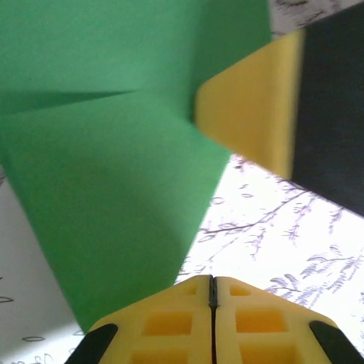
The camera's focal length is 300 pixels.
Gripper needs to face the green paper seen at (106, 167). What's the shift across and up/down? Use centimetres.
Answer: Left 3.2 centimeters, then up 3.7 centimeters.
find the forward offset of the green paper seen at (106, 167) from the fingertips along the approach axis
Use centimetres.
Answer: 1.2 centimeters.
